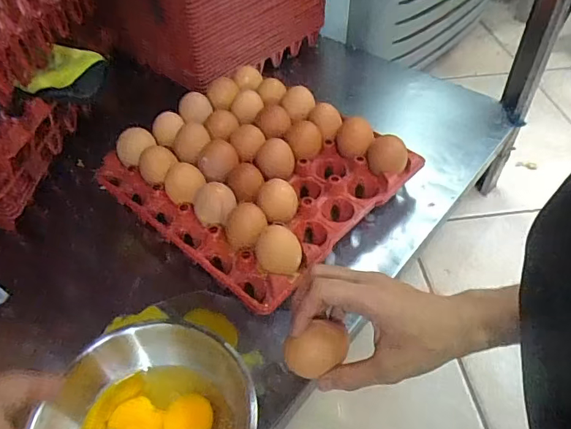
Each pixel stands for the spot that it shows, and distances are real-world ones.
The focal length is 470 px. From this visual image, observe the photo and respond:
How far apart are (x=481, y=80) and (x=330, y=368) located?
88.9 centimetres

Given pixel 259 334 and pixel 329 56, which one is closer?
pixel 259 334

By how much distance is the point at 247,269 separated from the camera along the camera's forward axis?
0.459 meters

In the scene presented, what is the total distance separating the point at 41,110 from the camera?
506 mm

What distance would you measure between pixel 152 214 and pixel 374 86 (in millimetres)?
428

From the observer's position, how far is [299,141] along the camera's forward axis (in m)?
0.566

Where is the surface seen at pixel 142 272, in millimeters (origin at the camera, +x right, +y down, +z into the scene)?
(-214, 87, 700)

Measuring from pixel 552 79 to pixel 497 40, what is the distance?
0.190 metres

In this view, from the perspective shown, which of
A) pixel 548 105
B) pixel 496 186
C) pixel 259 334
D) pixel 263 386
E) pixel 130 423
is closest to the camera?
pixel 130 423

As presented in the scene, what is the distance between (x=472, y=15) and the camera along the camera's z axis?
104.0 cm

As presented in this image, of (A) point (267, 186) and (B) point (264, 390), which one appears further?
(A) point (267, 186)

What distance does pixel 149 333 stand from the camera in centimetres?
40.2

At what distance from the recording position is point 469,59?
3.745 feet

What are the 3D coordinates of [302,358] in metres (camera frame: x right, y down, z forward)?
(0.014, 0.116, 0.377)

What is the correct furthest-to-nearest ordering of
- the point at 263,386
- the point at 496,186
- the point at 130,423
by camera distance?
1. the point at 496,186
2. the point at 263,386
3. the point at 130,423

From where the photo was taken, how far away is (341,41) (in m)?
0.864

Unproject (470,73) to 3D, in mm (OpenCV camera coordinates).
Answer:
(419, -319, 1055)

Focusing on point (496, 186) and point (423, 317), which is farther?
point (496, 186)

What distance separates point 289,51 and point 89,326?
1.738 ft

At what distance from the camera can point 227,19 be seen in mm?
661

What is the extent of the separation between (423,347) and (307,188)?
250 mm

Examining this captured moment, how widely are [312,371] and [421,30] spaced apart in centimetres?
75.7

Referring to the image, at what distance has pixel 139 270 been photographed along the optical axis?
0.698 metres
